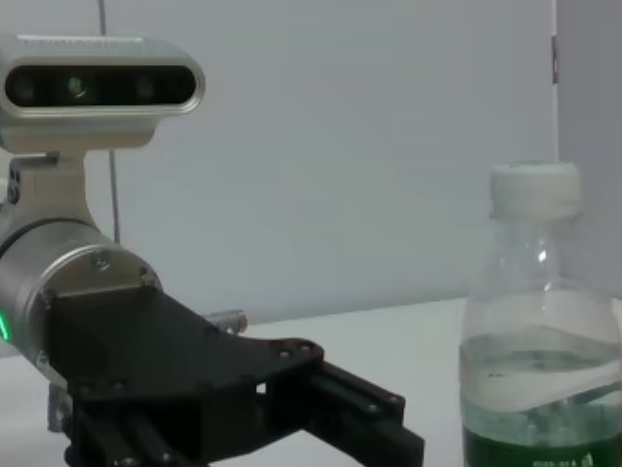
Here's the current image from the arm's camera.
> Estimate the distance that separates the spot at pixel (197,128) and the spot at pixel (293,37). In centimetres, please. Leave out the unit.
11.0
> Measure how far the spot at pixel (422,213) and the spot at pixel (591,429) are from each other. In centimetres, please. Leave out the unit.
57.9
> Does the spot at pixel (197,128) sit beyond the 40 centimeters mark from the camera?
yes
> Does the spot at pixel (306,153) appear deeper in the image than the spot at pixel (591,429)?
yes
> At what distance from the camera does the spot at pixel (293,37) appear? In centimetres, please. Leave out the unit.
90.0
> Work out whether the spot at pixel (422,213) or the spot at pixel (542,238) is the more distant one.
spot at pixel (422,213)
